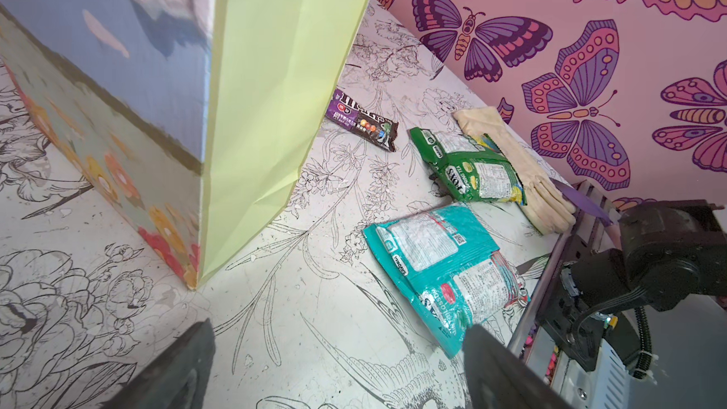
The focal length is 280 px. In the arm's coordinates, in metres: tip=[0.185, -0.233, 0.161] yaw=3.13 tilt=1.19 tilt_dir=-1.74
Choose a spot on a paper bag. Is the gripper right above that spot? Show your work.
Paper bag: at (280, 88)
Going straight down, the gripper lands at: (264, 389)
Error right in the picture: about -0.036 m (measured parallel to the ground, though from here the point appears right of the landing spot)
Error up in the picture: about 0.092 m
Picture right, in the arm's axes = (cos(yaw), sin(yaw)) = (cos(3.13), sin(3.13)) = (-1.000, 0.012)
Picture up, in the arm's axes = (-sin(yaw), cos(yaw)) = (-0.012, -1.000)
Move = error right * picture right + error up * picture up = -0.036 * (-1.000, 0.012) + 0.092 * (-0.012, -1.000) = (0.035, -0.092) m
Target = tip + move = (0.185, -0.233) + (0.035, -0.092) = (0.220, -0.325) m
Length of the move = sqrt(0.035^2 + (-0.092)^2) = 0.098 m
Lined up (within 0.02 m)? 0.098 >= 0.02, so no
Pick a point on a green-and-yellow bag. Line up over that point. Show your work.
Green-and-yellow bag: at (472, 165)
Going straight down, the gripper lands at: (264, 389)
Error right in the picture: about 0.239 m
Error up in the picture: about 0.243 m
Picture right, in the arm's axes = (cos(yaw), sin(yaw)) = (cos(3.13), sin(3.13)) = (-1.000, 0.012)
Picture up, in the arm's axes = (-sin(yaw), cos(yaw)) = (-0.012, -1.000)
Move = error right * picture right + error up * picture up = 0.239 * (-1.000, 0.012) + 0.243 * (-0.012, -1.000) = (-0.242, -0.240) m
Target = tip + move = (0.185, -0.233) + (-0.242, -0.240) = (-0.057, -0.473) m
Length of the move = sqrt((-0.242)^2 + (-0.240)^2) = 0.341 m
Lined up before moving (within 0.02 m)? 0.341 >= 0.02, so no
